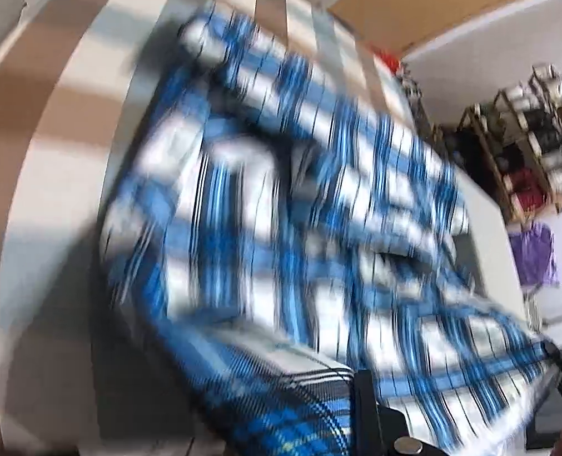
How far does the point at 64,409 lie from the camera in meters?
0.160

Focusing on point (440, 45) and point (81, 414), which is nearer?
point (81, 414)

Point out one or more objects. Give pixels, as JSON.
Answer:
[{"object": "checked bed", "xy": [69, 83]}, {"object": "blue plaid shirt", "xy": [291, 228]}]

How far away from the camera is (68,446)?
14.9 centimetres

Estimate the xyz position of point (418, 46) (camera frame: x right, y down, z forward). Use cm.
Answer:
(89.6, -137.2, 210.0)

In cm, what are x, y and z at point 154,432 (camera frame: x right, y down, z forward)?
(-9.2, 13.0, 18.9)

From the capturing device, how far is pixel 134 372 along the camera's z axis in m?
0.200

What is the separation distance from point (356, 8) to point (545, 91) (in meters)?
1.228

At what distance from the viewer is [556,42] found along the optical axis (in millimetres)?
1371

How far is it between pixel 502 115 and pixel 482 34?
82.5 cm

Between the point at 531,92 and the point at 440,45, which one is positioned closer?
the point at 531,92

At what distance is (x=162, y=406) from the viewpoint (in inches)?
7.94

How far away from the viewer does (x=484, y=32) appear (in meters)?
1.754

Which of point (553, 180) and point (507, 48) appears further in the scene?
point (507, 48)

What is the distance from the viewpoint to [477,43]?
178.5cm

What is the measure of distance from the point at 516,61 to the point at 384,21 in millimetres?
875

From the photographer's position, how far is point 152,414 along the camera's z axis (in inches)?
7.67

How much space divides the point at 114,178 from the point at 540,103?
5.807 ft
